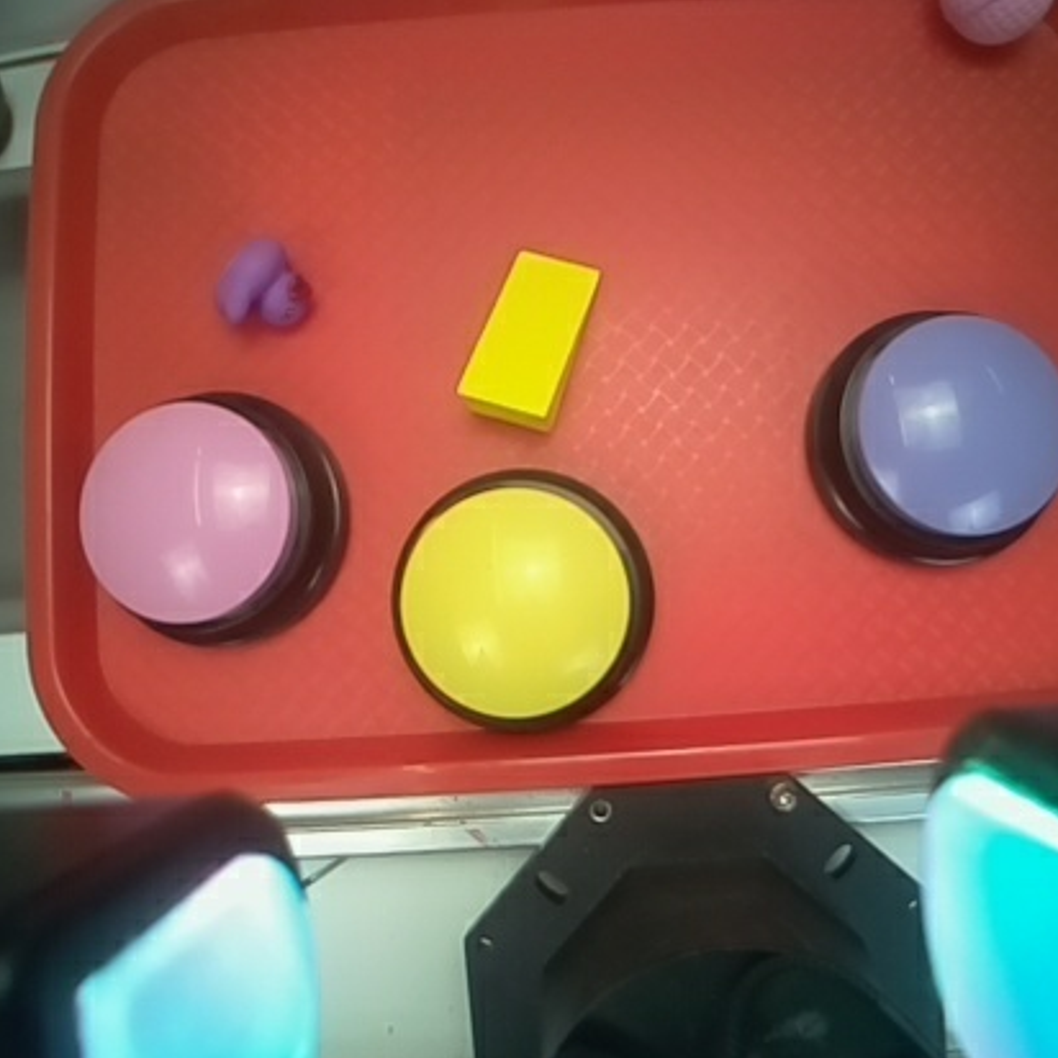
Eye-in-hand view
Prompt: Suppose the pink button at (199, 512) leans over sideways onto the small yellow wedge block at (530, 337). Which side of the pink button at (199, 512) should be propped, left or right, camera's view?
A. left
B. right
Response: B

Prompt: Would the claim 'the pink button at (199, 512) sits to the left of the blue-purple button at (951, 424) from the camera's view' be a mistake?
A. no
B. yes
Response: A

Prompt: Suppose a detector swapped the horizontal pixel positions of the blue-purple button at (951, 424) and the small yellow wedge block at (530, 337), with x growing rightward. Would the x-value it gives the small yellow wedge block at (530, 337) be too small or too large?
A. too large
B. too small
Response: A

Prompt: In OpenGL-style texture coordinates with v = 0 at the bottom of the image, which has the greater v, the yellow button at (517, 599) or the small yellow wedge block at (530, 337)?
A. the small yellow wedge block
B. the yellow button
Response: A

